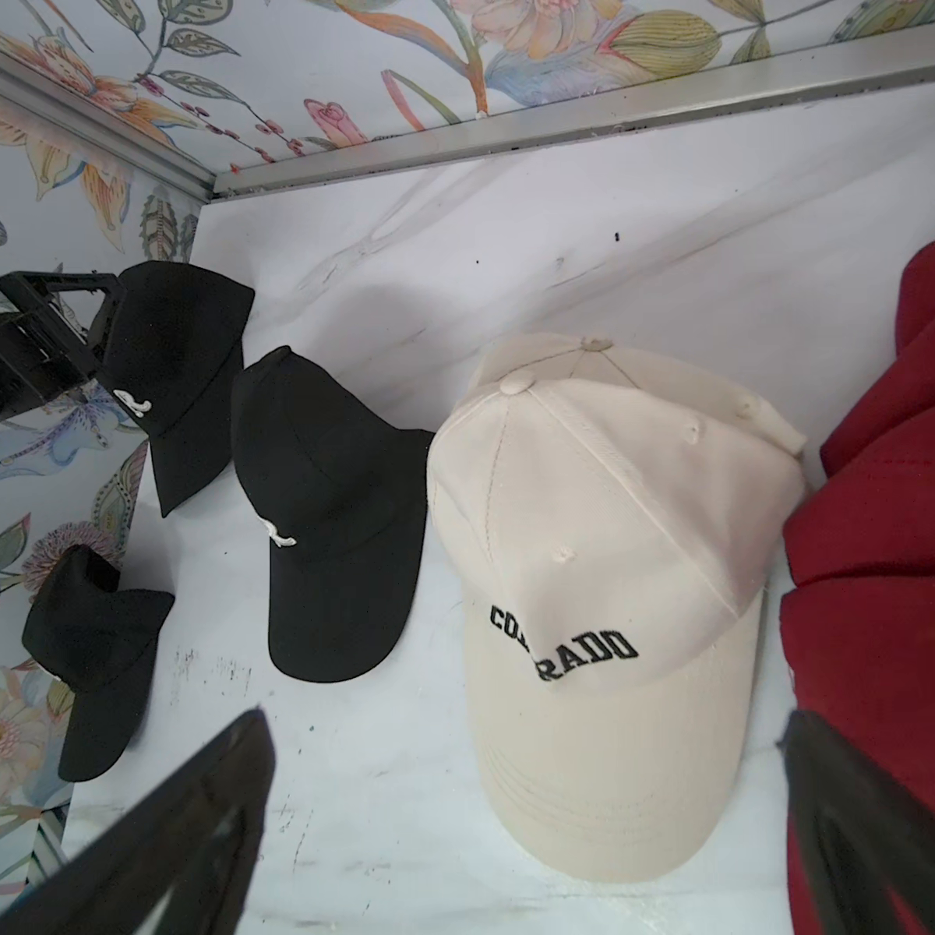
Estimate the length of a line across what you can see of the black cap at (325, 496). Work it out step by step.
Physical size: about 20.5 cm
Edges: (310, 681), (335, 381)
Apparent size = sqrt((335 - 310)^2 + (681 - 381)^2) = 301 px
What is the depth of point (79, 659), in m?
0.51
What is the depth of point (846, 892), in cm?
8.0
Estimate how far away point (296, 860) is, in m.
0.39
